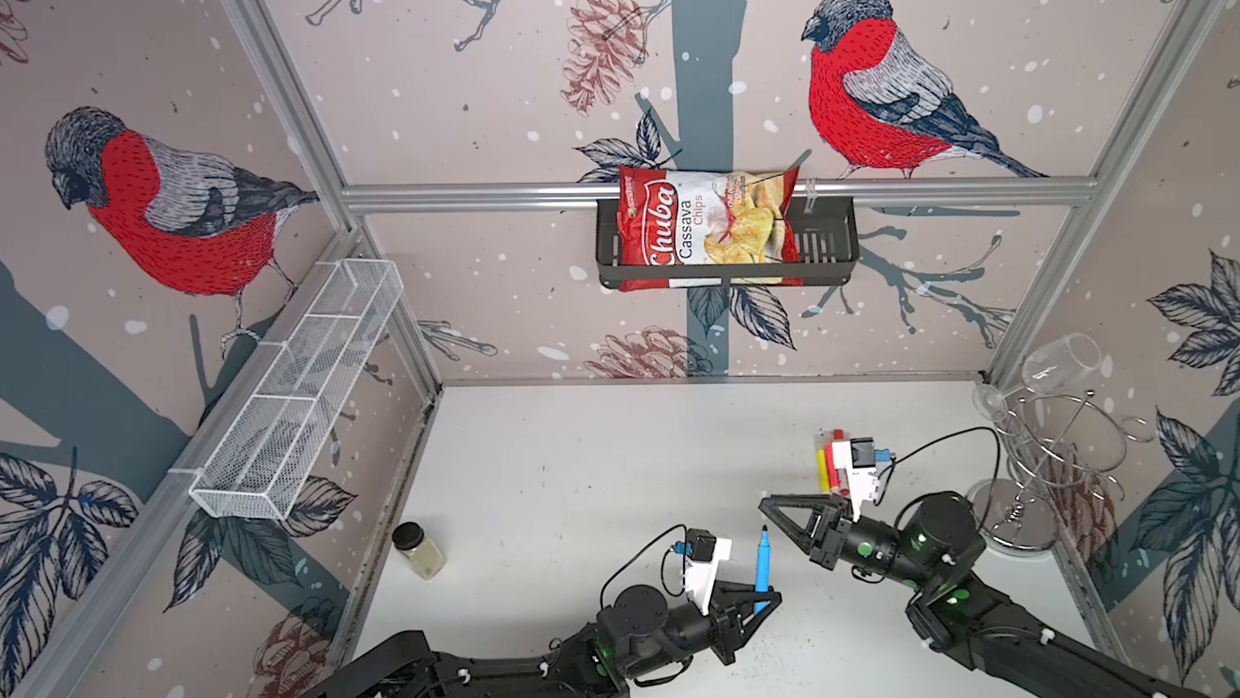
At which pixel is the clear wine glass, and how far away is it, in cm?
(1071, 356), 81.7 cm
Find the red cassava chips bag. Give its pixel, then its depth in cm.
(680, 228), 89.9 cm
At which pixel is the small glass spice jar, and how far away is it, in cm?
(425, 556), 91.8 cm
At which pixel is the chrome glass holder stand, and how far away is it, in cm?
(1066, 448), 103.2 cm
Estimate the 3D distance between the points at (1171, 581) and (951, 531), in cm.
48.4
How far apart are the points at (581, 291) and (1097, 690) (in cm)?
95.4
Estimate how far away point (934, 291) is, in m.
1.125
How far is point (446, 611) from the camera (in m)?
0.938
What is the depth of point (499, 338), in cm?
120.2
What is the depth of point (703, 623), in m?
0.680
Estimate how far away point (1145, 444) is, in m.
0.833
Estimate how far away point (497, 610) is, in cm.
93.1
